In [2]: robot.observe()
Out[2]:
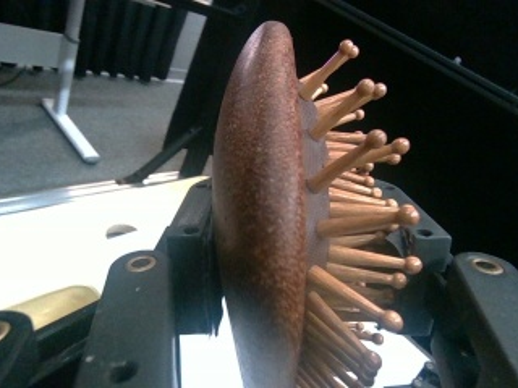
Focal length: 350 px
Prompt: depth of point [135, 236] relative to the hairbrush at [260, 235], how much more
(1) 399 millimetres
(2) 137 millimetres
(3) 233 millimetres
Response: 1

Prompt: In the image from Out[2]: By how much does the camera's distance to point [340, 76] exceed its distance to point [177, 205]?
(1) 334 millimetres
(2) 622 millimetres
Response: 2

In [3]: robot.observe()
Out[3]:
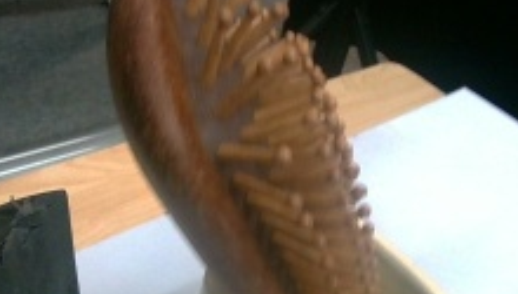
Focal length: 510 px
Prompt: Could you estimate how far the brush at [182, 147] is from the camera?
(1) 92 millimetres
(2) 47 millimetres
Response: 1

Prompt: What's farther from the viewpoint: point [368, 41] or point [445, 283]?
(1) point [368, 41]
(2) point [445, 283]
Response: 1

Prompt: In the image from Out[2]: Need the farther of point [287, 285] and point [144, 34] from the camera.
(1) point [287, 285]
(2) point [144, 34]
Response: 2

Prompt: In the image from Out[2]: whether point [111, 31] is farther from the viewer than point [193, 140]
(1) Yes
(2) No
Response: 1

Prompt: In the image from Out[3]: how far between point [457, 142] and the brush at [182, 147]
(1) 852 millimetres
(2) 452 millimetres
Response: 2

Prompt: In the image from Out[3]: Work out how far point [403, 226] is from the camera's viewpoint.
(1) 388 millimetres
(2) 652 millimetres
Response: 1

